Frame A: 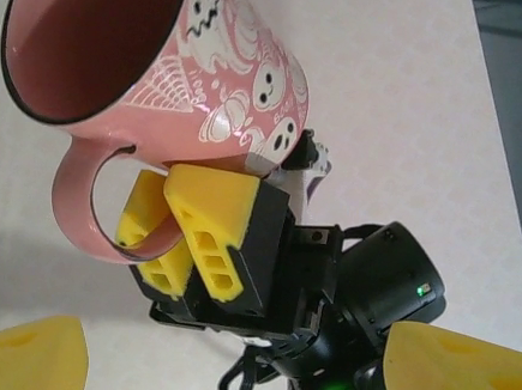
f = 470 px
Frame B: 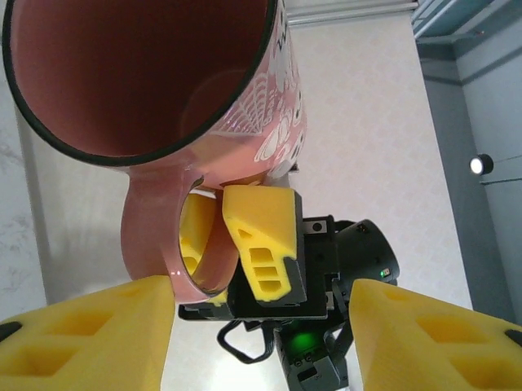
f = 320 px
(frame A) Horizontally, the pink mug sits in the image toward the left.
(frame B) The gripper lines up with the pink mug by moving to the left.
